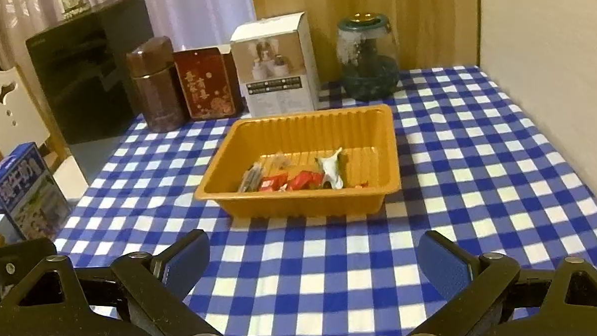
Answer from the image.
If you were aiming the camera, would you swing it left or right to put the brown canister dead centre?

left

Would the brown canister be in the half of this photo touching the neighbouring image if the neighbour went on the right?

no

